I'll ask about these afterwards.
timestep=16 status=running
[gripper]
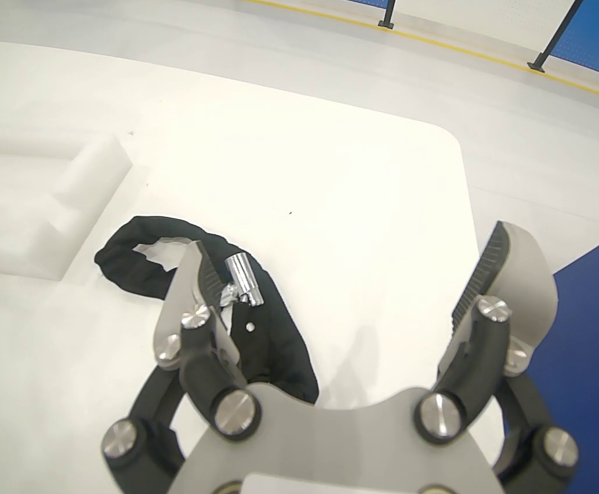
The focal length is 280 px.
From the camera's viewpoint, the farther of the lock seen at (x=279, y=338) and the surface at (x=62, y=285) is the surface at (x=62, y=285).
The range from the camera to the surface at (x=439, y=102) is 1.77 m.
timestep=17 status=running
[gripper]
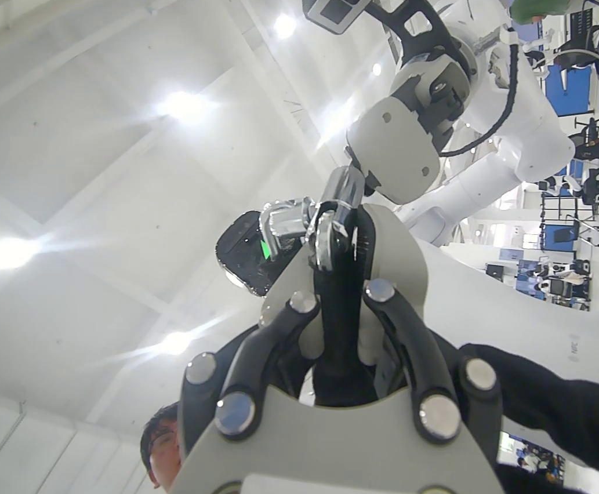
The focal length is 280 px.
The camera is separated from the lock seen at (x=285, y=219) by 0.12 m.
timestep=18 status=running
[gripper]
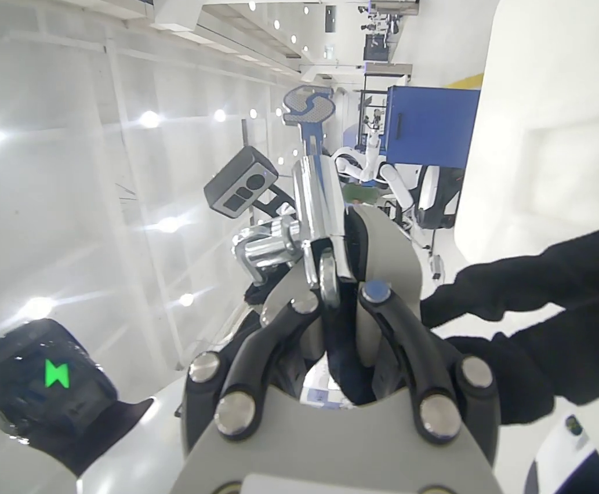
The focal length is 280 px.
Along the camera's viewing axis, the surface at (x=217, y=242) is 5.65 m out.
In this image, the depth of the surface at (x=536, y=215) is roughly 0.36 m.
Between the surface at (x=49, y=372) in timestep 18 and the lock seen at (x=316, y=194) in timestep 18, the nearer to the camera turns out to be the lock seen at (x=316, y=194) in timestep 18.
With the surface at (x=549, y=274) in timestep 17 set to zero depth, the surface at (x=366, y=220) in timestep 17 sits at -3.88 m.
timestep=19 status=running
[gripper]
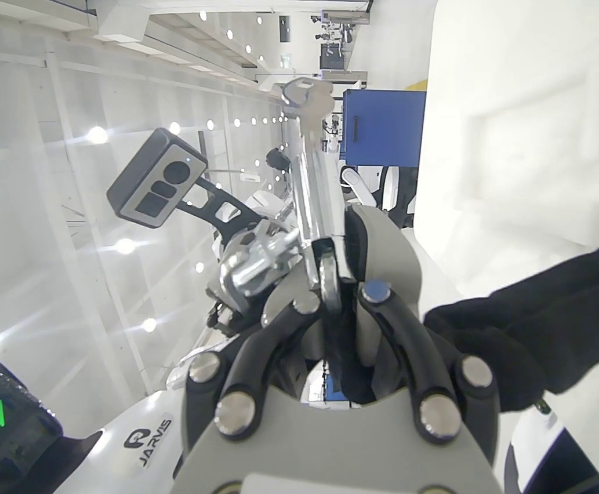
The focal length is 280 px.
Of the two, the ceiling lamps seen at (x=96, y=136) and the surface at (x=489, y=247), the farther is the ceiling lamps seen at (x=96, y=136).
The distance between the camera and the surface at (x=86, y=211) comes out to 3.81 m.
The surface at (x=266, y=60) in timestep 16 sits 1.93 m from the camera.
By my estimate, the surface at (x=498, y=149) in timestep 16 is 1.51 m from the camera.
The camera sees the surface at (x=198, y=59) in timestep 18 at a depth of 4.80 m.
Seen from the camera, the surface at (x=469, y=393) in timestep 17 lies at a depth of 0.06 m.
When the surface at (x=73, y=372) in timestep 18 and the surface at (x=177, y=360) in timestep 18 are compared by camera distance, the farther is the surface at (x=177, y=360) in timestep 18.
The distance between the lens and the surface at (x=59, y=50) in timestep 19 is 3.33 m.
